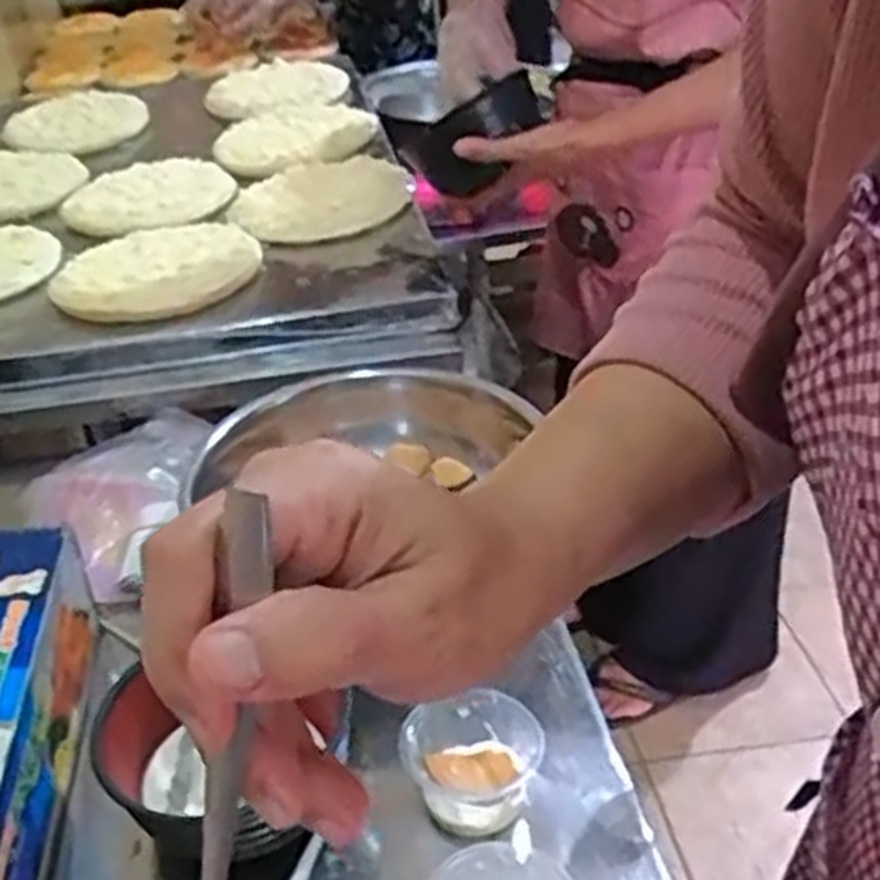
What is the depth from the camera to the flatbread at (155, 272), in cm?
108.7
